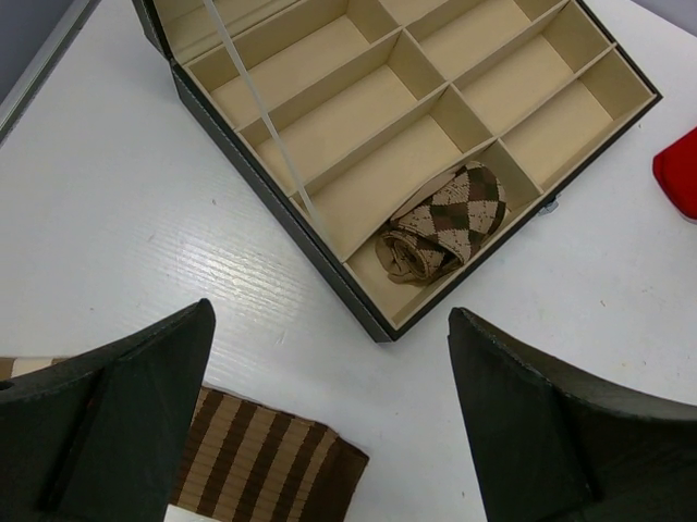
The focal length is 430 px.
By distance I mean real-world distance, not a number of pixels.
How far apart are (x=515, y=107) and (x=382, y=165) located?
148mm

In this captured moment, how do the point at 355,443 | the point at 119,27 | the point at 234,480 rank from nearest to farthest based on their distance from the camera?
the point at 234,480 < the point at 355,443 < the point at 119,27

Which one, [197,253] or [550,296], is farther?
[550,296]

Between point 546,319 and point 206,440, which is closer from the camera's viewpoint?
point 206,440

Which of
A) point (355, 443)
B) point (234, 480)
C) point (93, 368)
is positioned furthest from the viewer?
point (355, 443)

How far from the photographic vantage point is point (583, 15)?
37.9 centimetres

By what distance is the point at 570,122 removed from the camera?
404 millimetres

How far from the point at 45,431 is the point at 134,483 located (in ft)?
0.118

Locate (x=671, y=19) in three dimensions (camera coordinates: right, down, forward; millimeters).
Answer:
(367, -277, 478)

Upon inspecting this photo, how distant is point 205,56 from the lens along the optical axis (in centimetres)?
30.1

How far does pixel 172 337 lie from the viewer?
0.115 metres

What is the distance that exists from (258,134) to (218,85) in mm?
60

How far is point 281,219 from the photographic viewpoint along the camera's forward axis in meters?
0.321

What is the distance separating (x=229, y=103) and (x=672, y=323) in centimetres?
44.2

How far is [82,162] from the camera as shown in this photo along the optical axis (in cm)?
31.5

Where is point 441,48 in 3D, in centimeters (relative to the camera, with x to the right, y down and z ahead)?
(8.6, -19.7, 38.7)

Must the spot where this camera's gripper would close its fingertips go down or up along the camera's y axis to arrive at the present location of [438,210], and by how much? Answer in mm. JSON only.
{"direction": "up", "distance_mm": 56}

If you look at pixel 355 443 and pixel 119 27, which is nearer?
pixel 355 443

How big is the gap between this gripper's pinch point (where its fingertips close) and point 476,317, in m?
0.050

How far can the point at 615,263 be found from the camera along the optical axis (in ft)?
1.289

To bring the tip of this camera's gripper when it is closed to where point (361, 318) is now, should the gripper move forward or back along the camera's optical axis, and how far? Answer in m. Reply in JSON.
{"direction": "forward", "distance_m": 0.167}

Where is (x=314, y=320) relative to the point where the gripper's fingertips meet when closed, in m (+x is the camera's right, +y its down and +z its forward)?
(-0.019, 0.026, 0.178)

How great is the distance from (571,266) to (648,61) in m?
0.260

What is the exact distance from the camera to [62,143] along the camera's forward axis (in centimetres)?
31.5

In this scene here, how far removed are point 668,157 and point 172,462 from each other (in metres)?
0.507

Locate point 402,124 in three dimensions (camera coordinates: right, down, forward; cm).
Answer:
(4.5, -11.2, 34.2)

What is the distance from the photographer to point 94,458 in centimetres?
8.0
